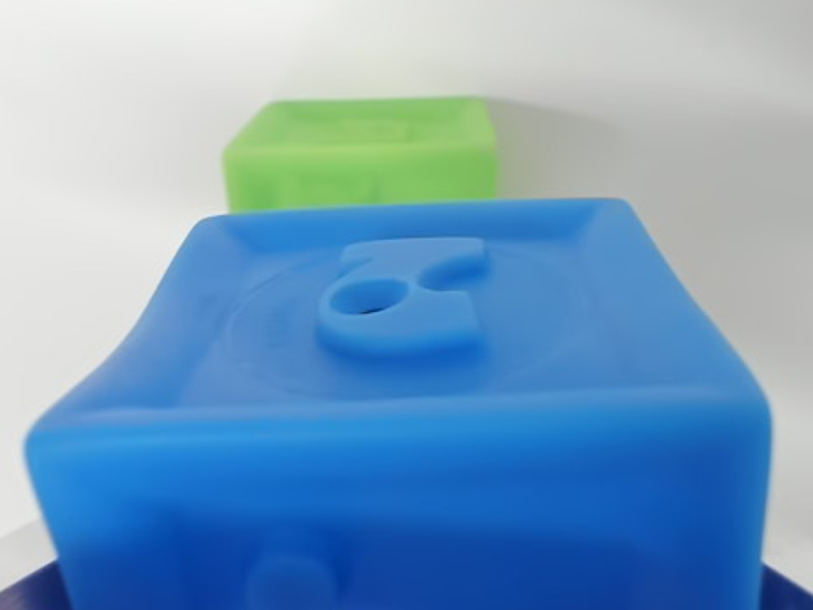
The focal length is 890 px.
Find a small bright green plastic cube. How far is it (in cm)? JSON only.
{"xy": [323, 150], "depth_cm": 17.7}
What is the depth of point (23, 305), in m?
0.24
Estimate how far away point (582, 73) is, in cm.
22.2
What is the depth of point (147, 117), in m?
0.23
